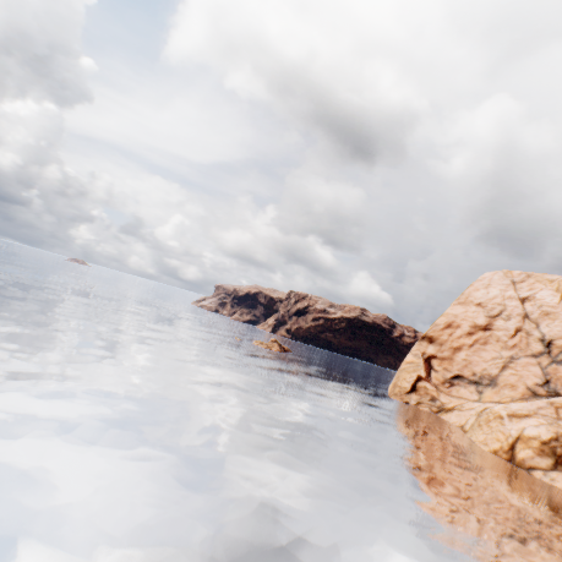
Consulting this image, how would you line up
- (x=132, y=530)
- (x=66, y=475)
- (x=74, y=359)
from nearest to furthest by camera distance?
1. (x=132, y=530)
2. (x=66, y=475)
3. (x=74, y=359)

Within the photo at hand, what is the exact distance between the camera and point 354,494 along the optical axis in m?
21.6

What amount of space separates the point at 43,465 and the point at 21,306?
4117cm

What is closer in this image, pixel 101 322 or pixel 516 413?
pixel 516 413

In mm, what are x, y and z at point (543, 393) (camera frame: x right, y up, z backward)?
(38715, -16501, -56123)

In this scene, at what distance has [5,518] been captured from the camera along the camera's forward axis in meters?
13.4

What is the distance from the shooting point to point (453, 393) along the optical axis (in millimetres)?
63146

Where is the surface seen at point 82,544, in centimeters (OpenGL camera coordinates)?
(-584, -782, -1308)

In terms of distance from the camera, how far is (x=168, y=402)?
95.1 feet

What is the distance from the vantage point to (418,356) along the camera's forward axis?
220 ft

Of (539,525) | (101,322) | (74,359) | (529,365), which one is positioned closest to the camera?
(539,525)

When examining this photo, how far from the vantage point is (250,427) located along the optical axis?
28.2 meters

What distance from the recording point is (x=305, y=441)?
2843cm

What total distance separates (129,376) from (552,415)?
4184 cm

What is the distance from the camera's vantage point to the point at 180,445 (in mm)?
22205

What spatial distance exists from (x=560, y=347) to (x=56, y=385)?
6608 cm

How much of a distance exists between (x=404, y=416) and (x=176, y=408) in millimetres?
30394

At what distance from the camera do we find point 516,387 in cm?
5847

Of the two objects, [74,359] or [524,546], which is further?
[74,359]

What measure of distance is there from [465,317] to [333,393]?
3438cm

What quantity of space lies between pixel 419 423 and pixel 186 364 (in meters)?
27.4

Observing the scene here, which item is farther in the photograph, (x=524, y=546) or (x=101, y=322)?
(x=101, y=322)

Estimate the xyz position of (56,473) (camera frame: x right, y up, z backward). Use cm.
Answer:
(-845, -727, -1655)
